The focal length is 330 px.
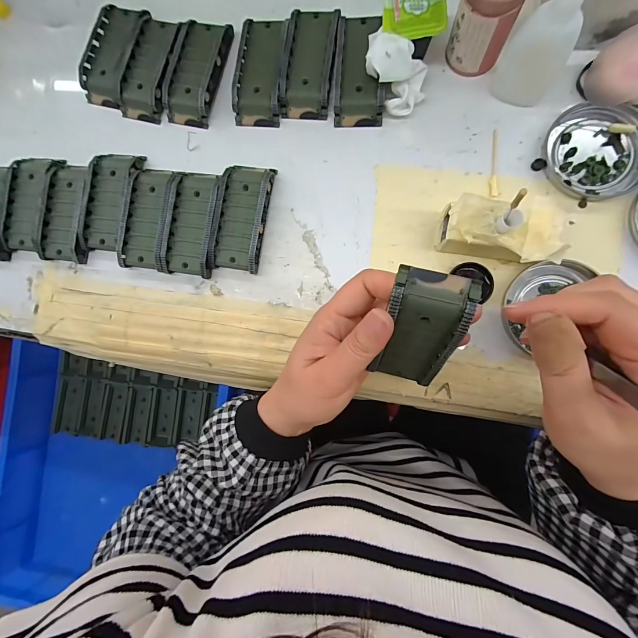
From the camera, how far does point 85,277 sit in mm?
319

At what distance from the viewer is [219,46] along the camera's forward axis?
0.30 meters

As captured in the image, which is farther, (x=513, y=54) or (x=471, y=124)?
(x=471, y=124)

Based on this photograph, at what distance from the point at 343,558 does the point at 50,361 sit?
2.012ft

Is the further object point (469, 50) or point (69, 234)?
point (69, 234)

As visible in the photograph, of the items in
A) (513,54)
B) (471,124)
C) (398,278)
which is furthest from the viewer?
(471,124)

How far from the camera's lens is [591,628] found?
0.522 ft

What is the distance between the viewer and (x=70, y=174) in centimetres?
32.2

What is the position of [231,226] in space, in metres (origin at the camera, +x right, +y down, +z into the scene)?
(-0.077, -0.082, 0.288)

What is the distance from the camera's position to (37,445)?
552mm

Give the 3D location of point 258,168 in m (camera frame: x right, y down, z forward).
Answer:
(-0.056, -0.138, 0.298)

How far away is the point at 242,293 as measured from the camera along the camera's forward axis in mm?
296

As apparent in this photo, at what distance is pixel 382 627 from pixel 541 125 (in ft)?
1.19

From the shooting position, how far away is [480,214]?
9.57 inches

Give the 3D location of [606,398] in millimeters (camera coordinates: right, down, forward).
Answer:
(141, 39, 160)

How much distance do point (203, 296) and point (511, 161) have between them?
0.958 ft

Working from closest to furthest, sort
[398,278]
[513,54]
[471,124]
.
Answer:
[398,278] → [513,54] → [471,124]

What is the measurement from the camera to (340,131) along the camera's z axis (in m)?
0.30

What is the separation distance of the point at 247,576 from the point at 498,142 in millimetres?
357

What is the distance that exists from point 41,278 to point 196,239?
17.2 cm

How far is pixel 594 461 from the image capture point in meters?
0.17

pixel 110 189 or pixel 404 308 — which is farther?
pixel 110 189

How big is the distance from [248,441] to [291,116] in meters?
0.29
